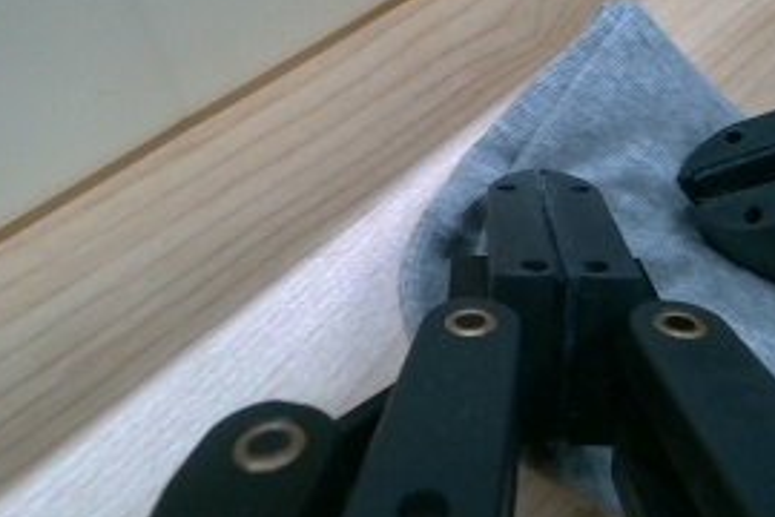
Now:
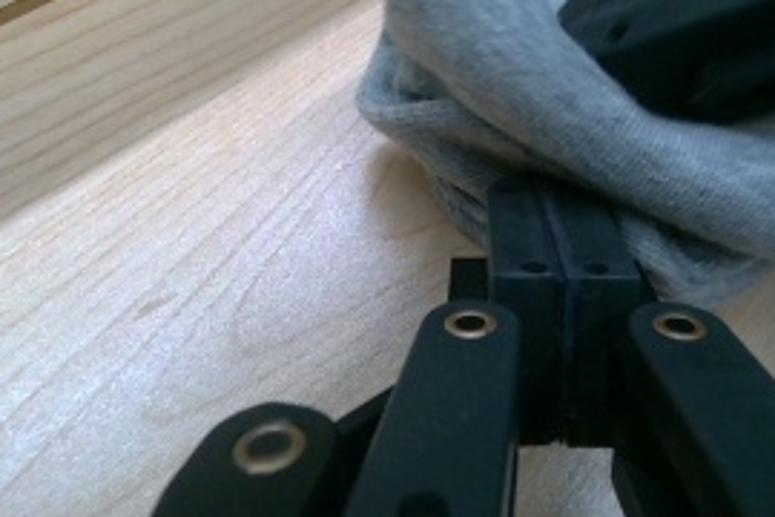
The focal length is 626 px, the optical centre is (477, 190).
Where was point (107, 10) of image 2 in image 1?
[239, 138]
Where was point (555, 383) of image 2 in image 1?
on the gripper
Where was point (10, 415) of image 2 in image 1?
out of view
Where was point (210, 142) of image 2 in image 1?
[356, 271]
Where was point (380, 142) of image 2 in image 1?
hidden
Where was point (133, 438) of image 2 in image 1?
out of view
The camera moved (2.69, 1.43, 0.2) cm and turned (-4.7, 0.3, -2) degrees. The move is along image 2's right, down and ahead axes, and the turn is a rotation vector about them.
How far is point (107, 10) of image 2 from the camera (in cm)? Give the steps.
Match in image 1: (239, 138)
Lens distortion: small
Without the rotation = (239, 138) rotated by (4.7, -0.3, 2) degrees = (236, 77)
Shift in x = 236 − 107 = 129 px
Pixels from centre = 236 − 477 = -241 px
Depth = (focal length × move right − pixels from centre × move ahead) / shift = (626 × 2.69 − (-241) × 0.2) / 129 = (1683.94 − (-48.2)) / 129 = 1732.14 / 129 = 13.4 cm
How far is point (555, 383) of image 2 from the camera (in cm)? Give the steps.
Match in image 1: it moves with the camera, so can't triangulate
Depth ≈ 6.8 cm
